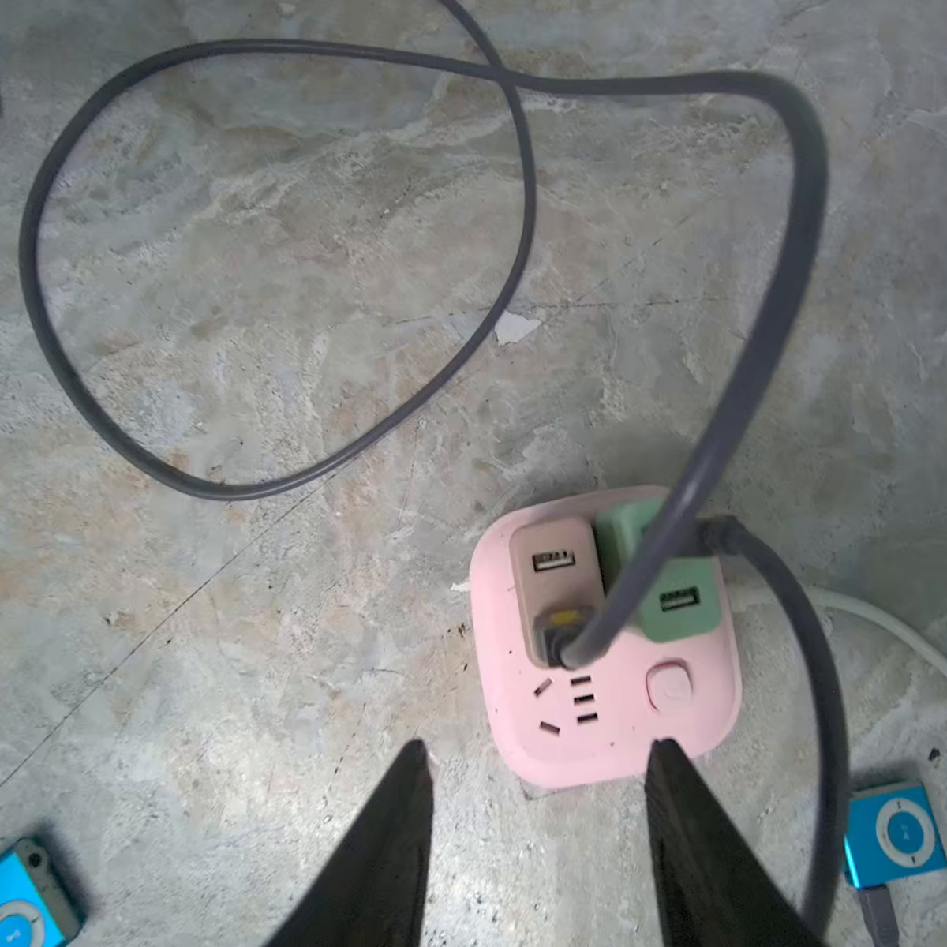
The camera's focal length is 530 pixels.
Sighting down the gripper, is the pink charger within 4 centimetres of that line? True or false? False.
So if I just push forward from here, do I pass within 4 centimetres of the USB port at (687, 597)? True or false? False.
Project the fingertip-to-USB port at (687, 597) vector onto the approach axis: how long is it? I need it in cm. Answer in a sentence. In the gripper's forward direction, the gap from the tips to the USB port at (687, 597) measures 7 centimetres.
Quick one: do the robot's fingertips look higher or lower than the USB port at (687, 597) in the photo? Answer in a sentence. The robot's fingertips are lower in the photo.
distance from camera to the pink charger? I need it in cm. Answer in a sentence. The distance from the camera to the pink charger is 20 centimetres.
